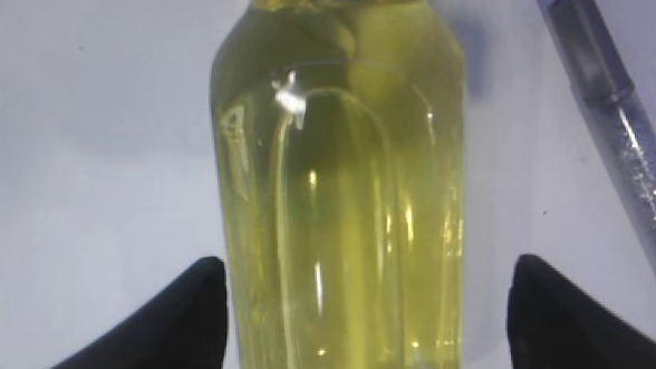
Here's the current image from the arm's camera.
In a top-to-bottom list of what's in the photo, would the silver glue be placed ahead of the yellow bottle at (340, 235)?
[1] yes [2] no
[1] yes

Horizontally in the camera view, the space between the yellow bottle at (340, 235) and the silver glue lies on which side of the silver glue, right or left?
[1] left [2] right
[1] left

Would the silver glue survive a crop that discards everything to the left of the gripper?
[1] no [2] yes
[2] yes

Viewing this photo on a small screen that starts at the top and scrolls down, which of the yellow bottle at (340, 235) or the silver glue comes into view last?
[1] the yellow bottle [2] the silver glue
[1] the yellow bottle

